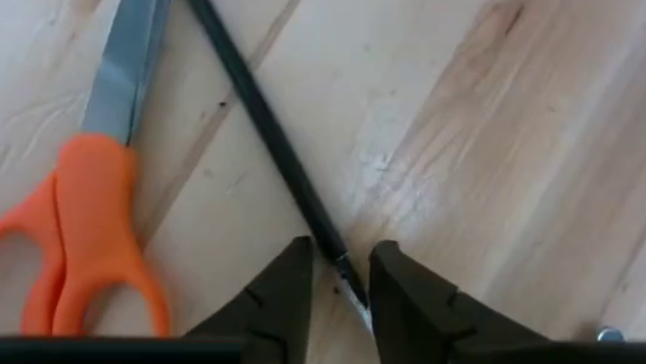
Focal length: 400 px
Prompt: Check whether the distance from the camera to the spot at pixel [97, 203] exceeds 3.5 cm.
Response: yes

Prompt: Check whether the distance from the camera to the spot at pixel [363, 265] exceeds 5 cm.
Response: yes

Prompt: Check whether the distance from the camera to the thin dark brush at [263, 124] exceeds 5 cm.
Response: yes

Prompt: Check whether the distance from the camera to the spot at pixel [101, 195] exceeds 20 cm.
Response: no

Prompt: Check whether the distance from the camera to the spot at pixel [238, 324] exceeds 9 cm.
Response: no

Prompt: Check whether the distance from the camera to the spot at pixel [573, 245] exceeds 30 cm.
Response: no

